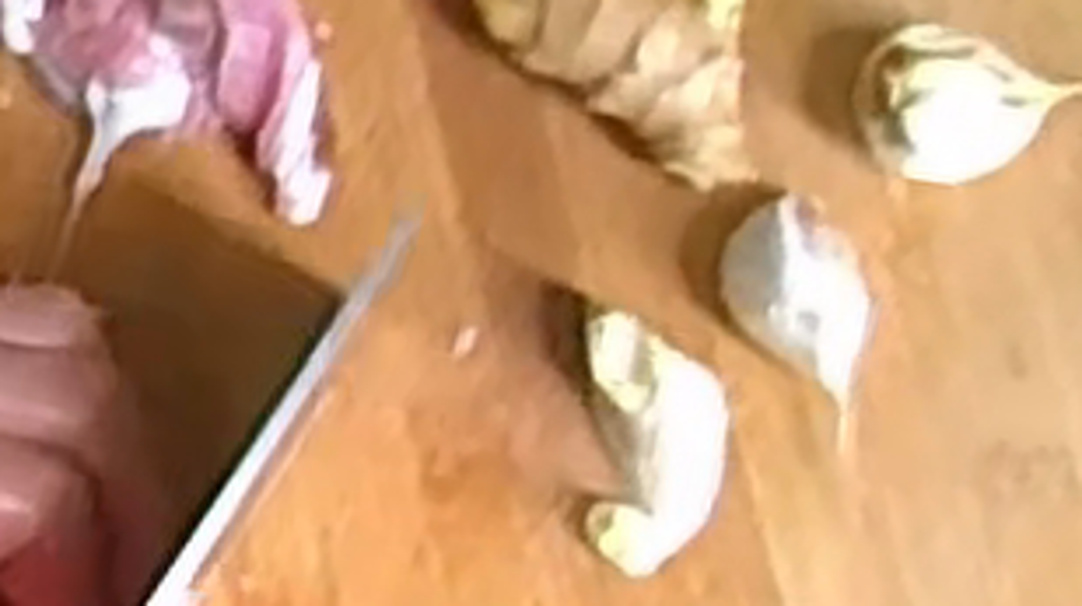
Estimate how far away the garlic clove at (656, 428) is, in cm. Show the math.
Endpoints: (635, 317), (637, 580)
Physical size ~ 4.6 cm
Size in pixels = sqrt((637 - 635)**2 + (580 - 317)**2) = 263 px
Focal length ~ 2440 px
Depth = focal length * physical size / size in pixels = 2440 * 4.6 / 263 = 42.7 cm
